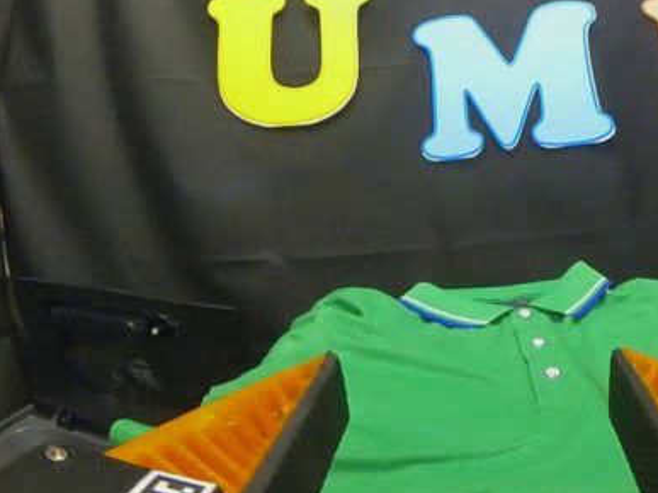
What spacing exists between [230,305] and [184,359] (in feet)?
1.59

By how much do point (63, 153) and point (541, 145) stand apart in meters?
0.92

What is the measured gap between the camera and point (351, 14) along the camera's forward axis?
94.5cm

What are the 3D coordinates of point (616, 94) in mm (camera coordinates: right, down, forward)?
(505, -298, 837)

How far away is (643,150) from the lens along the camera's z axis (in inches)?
33.19

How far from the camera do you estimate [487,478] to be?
217mm

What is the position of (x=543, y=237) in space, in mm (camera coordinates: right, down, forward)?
(371, -11, 914)

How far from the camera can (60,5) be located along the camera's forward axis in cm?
95.8

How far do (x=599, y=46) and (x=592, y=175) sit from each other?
0.902 feet

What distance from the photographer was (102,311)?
0.56 meters

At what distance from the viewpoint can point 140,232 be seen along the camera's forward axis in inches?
40.48

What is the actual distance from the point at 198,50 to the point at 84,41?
25.8cm

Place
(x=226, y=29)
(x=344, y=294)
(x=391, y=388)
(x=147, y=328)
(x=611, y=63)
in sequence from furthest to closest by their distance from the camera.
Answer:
(x=226, y=29), (x=611, y=63), (x=147, y=328), (x=344, y=294), (x=391, y=388)

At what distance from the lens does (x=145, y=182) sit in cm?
101.9

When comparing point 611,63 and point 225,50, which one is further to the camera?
point 225,50

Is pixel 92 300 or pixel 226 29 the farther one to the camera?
pixel 226 29

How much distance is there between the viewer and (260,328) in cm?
103.0

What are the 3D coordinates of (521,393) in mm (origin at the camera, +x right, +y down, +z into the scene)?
(98, 99, 284)

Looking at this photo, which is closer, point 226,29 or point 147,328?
point 147,328

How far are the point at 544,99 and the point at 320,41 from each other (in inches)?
17.22

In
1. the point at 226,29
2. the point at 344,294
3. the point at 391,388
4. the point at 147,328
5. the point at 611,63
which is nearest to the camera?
the point at 391,388

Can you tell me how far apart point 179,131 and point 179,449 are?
0.96 meters

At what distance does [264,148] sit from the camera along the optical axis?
1.00 meters
